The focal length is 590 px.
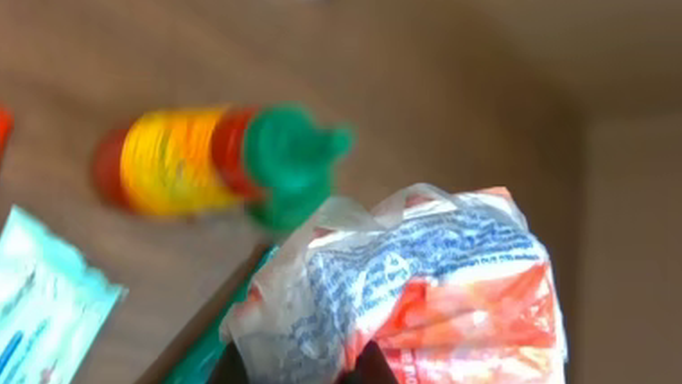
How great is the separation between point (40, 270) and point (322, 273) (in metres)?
0.257

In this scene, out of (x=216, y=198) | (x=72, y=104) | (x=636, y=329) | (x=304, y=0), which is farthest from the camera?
(x=636, y=329)

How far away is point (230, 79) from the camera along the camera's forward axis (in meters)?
0.433

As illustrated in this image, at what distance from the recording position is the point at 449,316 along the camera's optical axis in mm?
100

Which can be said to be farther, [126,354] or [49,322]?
[126,354]

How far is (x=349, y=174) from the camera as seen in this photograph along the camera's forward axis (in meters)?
0.531

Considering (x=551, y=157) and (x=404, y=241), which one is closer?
(x=404, y=241)

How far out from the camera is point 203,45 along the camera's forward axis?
416 millimetres

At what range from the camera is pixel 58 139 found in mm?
333

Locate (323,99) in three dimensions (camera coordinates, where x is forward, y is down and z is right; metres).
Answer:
(0.511, -0.082, -0.016)

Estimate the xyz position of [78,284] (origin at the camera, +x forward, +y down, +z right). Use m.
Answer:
(0.311, 0.050, -0.144)

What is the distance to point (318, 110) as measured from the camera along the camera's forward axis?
506 mm

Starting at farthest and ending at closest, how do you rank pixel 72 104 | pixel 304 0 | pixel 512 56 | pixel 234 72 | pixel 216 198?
pixel 512 56 → pixel 304 0 → pixel 234 72 → pixel 72 104 → pixel 216 198

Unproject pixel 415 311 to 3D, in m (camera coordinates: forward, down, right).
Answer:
(0.098, 0.019, 0.012)

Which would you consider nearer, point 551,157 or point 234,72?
point 234,72

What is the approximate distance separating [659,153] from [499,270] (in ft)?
3.135

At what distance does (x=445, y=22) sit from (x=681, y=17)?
0.965 ft

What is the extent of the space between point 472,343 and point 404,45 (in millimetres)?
539

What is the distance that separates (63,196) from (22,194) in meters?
0.024

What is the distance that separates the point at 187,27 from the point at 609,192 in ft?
2.564

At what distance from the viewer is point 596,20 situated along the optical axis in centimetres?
75.3

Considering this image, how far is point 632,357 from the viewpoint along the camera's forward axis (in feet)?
2.833

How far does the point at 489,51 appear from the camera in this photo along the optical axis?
75.1 centimetres
